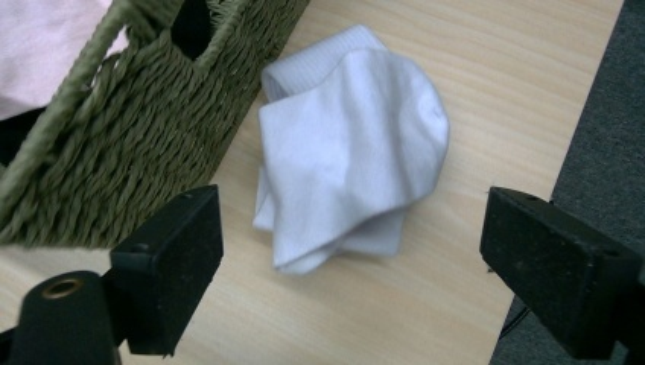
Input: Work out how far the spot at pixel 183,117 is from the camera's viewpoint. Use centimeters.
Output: About 15.9 cm.
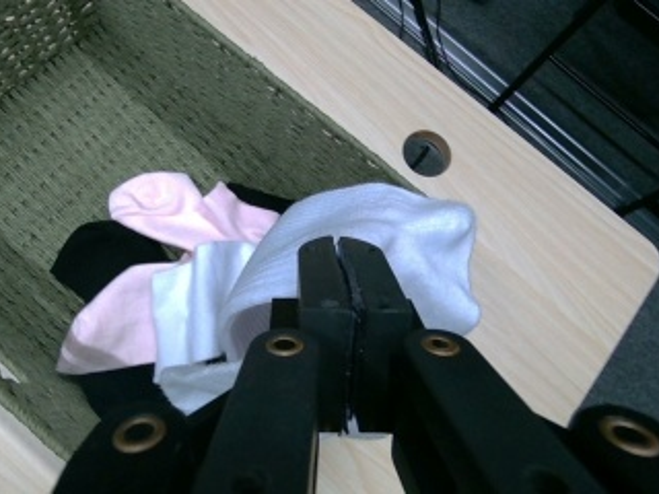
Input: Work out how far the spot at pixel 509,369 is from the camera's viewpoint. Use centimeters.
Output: About 41.1 cm.
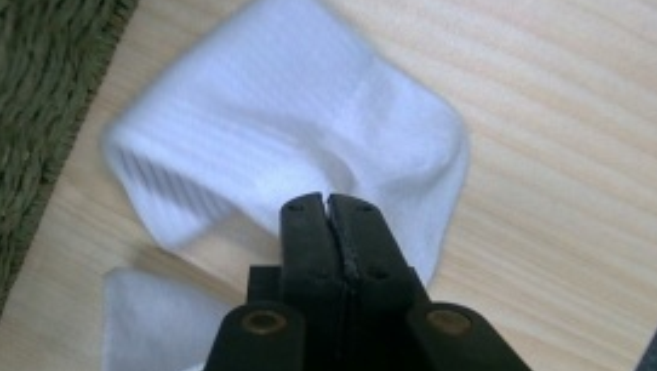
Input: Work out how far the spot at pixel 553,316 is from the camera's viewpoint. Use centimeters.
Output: About 17.8 cm.
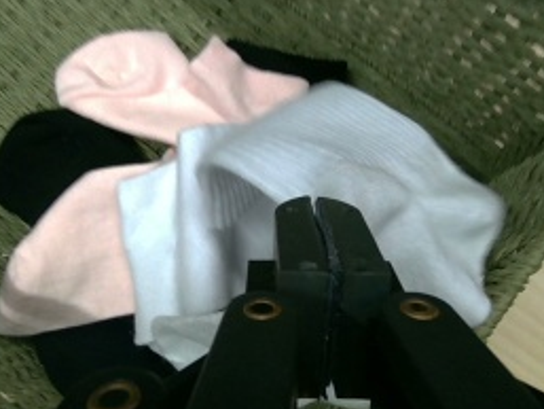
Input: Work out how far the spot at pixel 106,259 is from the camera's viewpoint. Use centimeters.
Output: About 23.7 cm.
